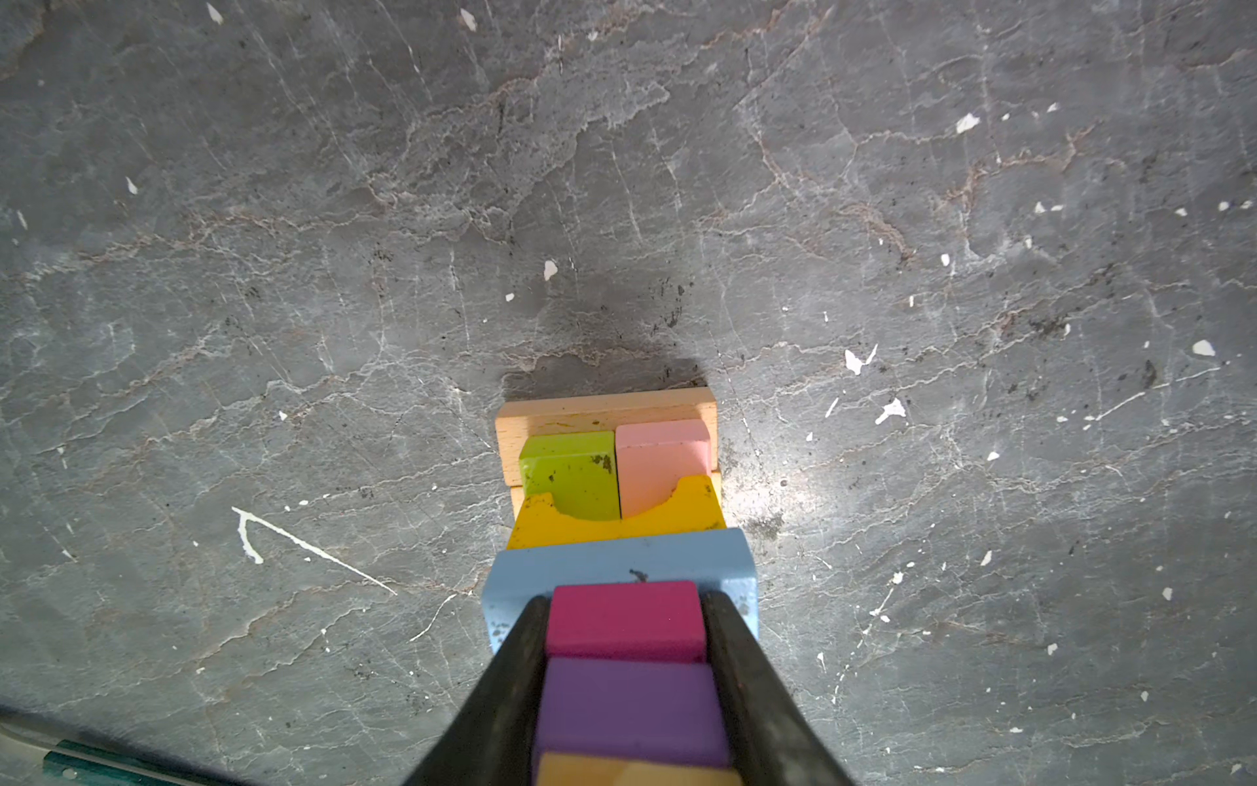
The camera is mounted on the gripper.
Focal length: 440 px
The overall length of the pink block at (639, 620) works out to 2.9 centimetres.
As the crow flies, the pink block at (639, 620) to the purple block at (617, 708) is 1.4 centimetres.
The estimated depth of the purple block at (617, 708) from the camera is 7.1 centimetres.
